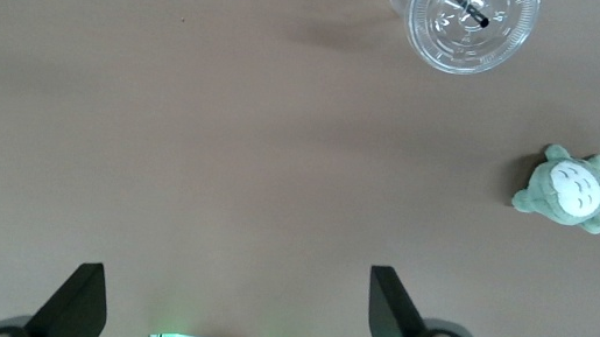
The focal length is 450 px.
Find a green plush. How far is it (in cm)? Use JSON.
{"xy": [567, 189], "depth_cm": 50.3}
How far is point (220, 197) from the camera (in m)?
0.565
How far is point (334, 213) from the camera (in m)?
0.580
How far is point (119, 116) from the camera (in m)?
0.516
